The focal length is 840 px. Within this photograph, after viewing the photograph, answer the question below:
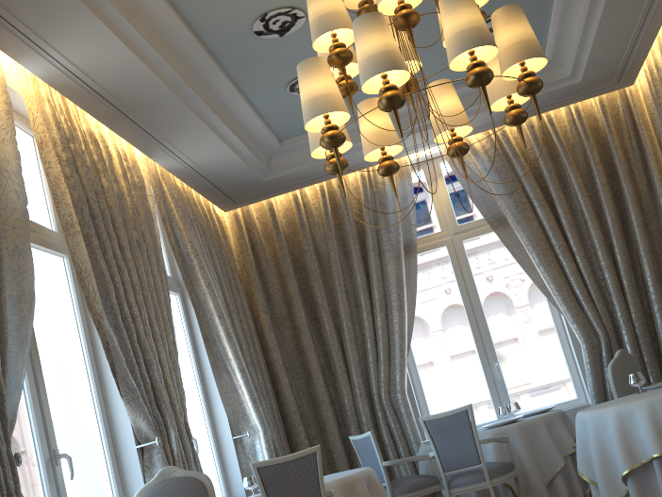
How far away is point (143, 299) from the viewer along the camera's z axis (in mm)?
6693

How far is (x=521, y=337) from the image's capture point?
1594cm

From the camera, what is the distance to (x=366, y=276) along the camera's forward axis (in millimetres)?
9883

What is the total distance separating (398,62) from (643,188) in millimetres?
6196

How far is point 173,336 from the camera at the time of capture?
7.03 metres

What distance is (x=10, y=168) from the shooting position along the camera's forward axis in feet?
17.6

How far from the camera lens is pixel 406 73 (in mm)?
4325

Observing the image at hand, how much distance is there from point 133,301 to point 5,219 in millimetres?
1440

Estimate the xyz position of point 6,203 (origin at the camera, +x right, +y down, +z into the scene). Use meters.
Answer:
(-2.02, -0.28, 5.24)

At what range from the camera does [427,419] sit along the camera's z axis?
7009mm

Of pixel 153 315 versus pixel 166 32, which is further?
pixel 153 315

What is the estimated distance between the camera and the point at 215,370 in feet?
27.4

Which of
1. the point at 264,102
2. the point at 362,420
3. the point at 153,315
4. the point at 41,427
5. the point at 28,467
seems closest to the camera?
the point at 41,427

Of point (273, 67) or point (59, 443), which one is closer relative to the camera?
point (59, 443)

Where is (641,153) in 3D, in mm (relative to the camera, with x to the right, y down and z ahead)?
(3537, -1082, 9542)

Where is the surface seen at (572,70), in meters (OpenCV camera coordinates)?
(2.50, -1.84, 8.72)

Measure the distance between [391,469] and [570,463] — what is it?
223 cm

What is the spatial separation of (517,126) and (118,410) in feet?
11.6

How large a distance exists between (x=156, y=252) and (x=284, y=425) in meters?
3.06

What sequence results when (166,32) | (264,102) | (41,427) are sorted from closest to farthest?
(41,427), (166,32), (264,102)

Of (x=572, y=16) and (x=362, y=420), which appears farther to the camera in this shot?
(x=362, y=420)

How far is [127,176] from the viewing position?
737 centimetres

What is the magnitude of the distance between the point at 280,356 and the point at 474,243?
25.3ft
